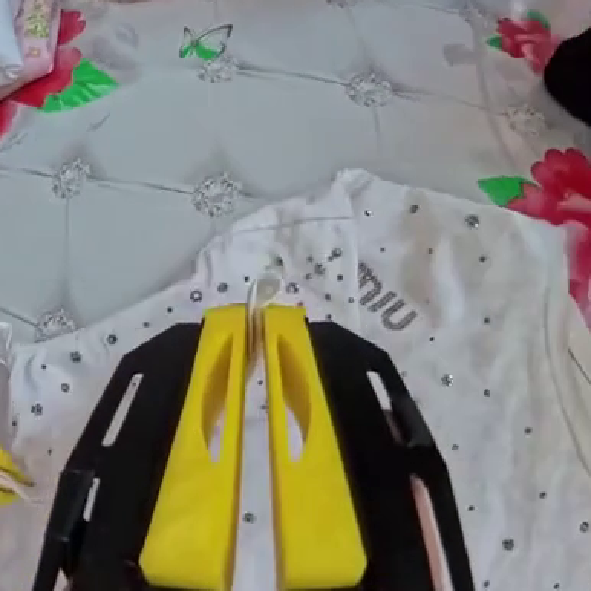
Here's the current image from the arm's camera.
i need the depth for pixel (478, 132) ~0.330 meters
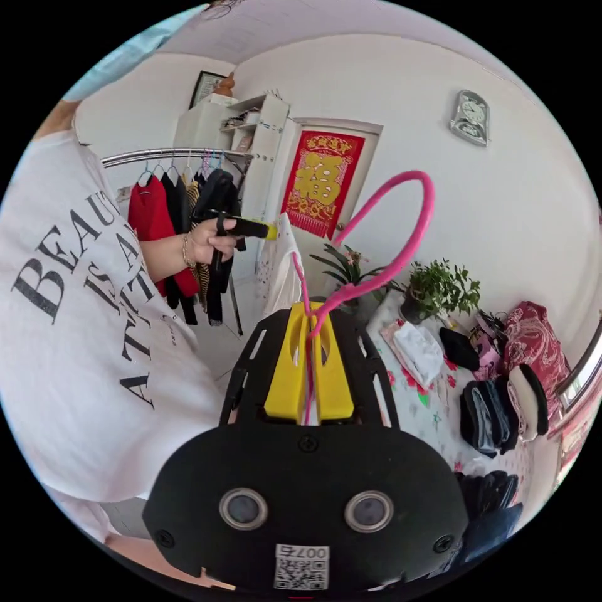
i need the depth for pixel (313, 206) ~1.809 meters
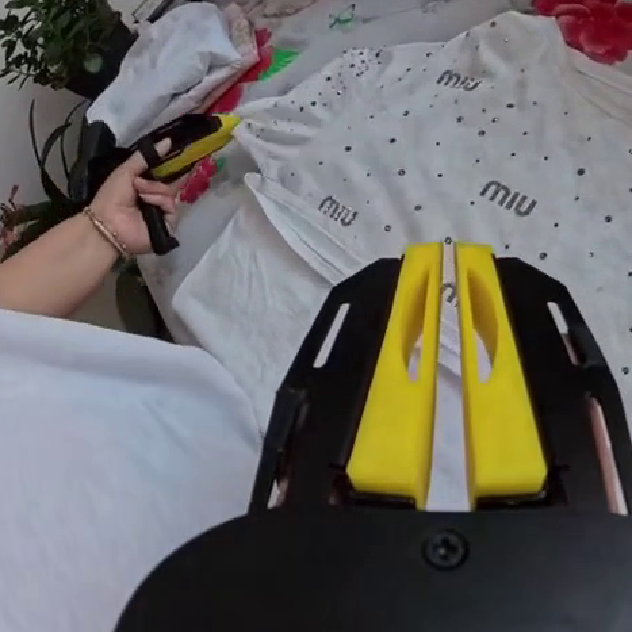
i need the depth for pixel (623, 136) ~0.251 meters
